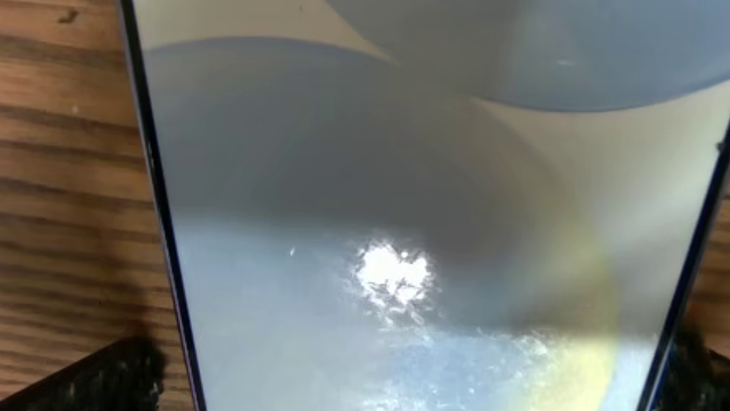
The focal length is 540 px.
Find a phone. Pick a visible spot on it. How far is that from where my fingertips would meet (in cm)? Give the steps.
Where the fingertips would meet: pixel (411, 369), depth ~ 9.5 cm
Phone: pixel (446, 71), depth ~ 6.9 cm
Forward = object depth - fingertip depth = 6.9 - 9.5 = -2.6 cm
Right of the fingertips ~ 0.5 cm
Down from the fingertips ~ -4.8 cm
Total distance = sqrt(forward**2 + right**2 + down**2) = sqrt((-2.6)**2 + 0.5**2 + (-4.8)**2) = 5.5 cm
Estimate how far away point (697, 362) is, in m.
0.086
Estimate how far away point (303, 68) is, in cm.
6.9
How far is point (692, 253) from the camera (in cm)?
8.1
